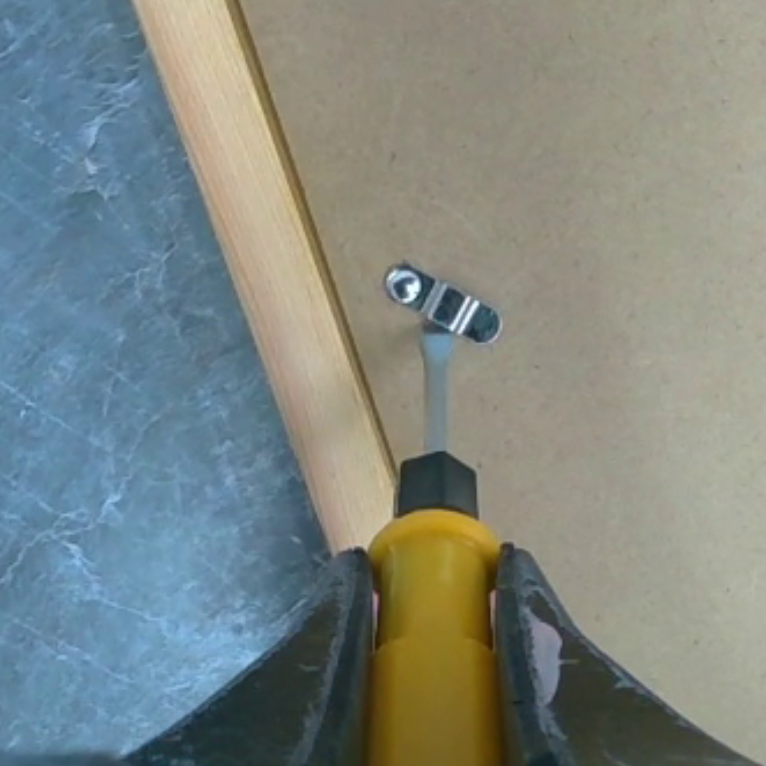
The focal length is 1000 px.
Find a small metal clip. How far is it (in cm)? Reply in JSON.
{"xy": [445, 308], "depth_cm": 19.4}
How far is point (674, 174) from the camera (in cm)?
19.4
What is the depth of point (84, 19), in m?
0.19
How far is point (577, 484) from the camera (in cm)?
20.4
